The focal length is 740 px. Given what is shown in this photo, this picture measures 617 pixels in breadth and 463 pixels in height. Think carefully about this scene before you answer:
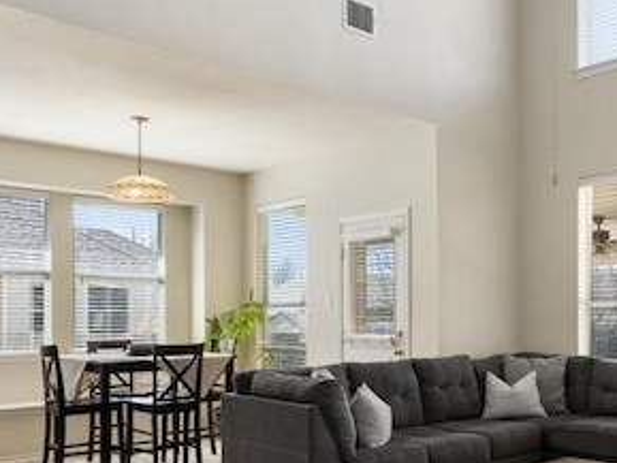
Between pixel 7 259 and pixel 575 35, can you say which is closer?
pixel 575 35

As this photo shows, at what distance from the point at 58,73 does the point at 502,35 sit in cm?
364

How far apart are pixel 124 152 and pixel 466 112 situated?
3329mm

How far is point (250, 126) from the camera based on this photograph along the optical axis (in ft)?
20.8

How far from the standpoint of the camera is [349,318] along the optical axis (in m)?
6.89

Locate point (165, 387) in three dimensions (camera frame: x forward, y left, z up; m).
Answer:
(6.50, 1.20, -1.34)

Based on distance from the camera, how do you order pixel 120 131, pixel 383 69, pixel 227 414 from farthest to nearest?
pixel 120 131
pixel 383 69
pixel 227 414

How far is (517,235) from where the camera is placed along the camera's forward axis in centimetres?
642

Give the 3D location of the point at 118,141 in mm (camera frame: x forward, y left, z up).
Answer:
(7082, 1642, 768)

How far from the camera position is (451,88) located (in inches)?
239

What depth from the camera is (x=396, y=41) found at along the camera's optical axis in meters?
5.74

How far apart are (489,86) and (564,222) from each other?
1.34 m

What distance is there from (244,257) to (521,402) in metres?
4.02

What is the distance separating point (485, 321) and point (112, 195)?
3.20 metres

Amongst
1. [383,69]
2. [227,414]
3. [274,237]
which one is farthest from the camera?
[274,237]

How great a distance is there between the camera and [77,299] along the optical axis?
7613 mm

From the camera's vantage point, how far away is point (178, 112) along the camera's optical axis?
19.6 ft

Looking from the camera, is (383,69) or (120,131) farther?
(120,131)

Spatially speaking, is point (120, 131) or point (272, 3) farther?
point (120, 131)

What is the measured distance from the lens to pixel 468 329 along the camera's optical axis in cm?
600

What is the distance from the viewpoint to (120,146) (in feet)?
23.8

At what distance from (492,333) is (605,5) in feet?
9.48

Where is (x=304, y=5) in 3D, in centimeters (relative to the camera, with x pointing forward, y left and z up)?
(524, 0, 150)
